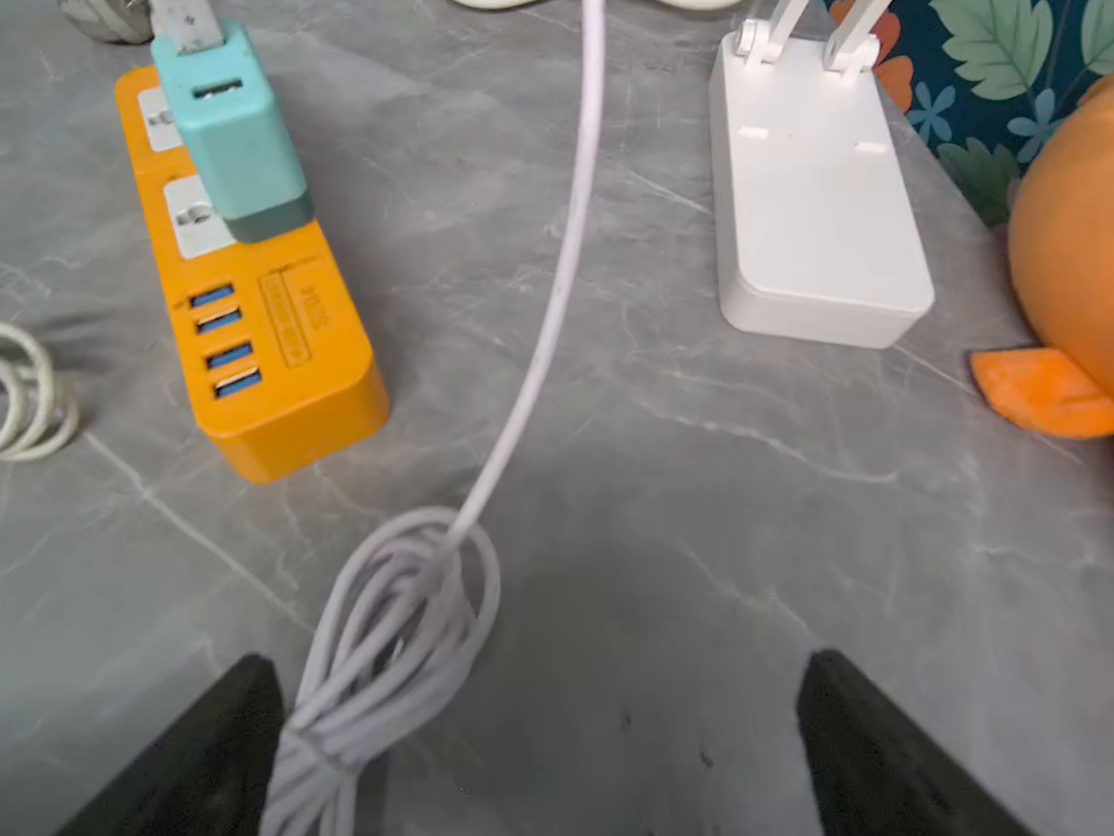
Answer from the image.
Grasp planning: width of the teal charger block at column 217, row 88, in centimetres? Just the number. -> 2.6
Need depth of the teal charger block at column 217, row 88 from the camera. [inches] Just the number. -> 6.3
